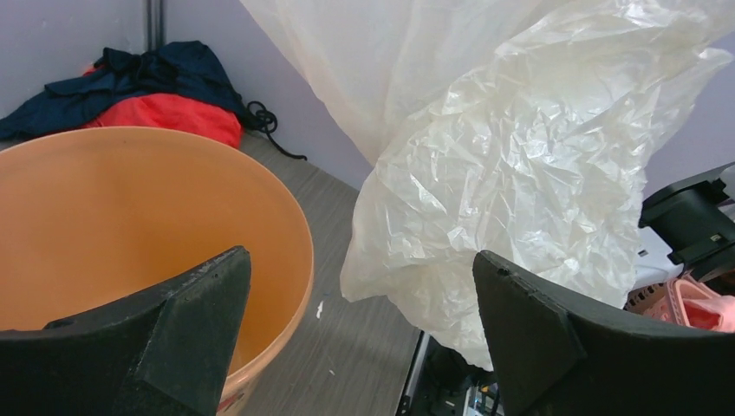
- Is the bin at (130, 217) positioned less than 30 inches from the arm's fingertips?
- Yes.
